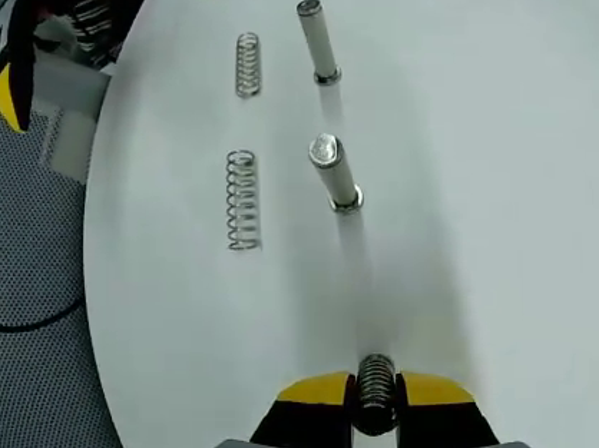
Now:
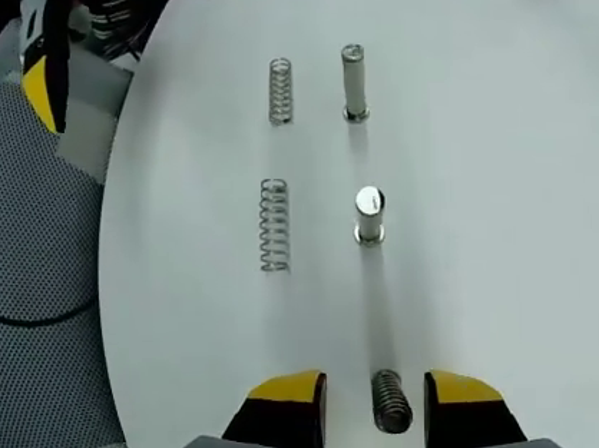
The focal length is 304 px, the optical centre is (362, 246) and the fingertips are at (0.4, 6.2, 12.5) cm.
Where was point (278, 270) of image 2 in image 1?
[249, 248]
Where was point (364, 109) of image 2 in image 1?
[335, 70]
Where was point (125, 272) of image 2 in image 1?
[107, 269]
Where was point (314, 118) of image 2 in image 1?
[284, 87]
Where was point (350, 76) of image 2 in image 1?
[308, 32]
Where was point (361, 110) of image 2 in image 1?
[332, 72]
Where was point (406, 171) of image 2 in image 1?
[386, 140]
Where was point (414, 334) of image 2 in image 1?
[405, 311]
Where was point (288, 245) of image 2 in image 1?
[258, 220]
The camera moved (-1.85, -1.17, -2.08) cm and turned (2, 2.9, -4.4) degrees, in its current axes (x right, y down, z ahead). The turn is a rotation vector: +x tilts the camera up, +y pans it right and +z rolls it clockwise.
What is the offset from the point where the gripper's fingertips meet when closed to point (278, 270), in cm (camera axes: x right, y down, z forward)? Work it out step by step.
Match in image 1: (249, 248)
Lens distortion: small
Corrected for the turn = (249, 248) rotated by (-2, -2.9, 4.4) degrees = (231, 249)
Shift in x = 231 − 278 = -47 px
Pixels from centre = 231 − 362 = -131 px
Depth = (focal length × move right − pixels from centre × move ahead) ÷ shift = (304 × (-1.85) − (-131) × (-2.08)) ÷ (-47) = (-562.4 − 272.48) ÷ (-47) = -834.88 ÷ (-47) = 17.8 cm
Right of the camera = (x − centre x) × depth ÷ focal length = (278 − 362) × 17.8 ÷ 304 = -4.9 cm
Down from the camera = (y − centre y) × depth ÷ focal length = (270 − 246) × 17.8 ÷ 304 = 1.4 cm
Offset = (right, down, depth) − fingertips = (-4.9, 1.4, 17.8) − (0.4, 6.2, 12.5) = (-5.3, -4.8, 5.3) cm
Would the fingertips close on that exact spot? no
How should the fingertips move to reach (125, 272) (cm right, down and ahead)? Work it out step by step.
Match in image 1: (107, 269)
Lens distortion: too large to triangulate
Depth by eye ≈ 17.1 cm
Right of the camera ≈ -17.2 cm
Down from the camera ≈ 1.9 cm
Offset = (right, down, depth) − fingertips = (-17.2, 1.9, 17.1) − (0.4, 6.2, 12.5) = (-17.6, -4.3, 4.6) cm
Would the fingertips close on that exact spot? no
